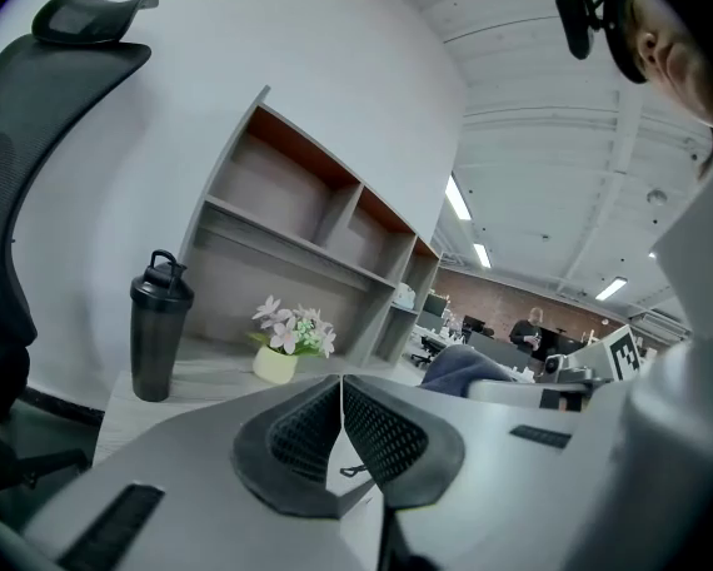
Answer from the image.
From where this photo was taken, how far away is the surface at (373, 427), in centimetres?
7.9
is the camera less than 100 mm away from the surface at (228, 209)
no
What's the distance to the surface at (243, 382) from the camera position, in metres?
0.341
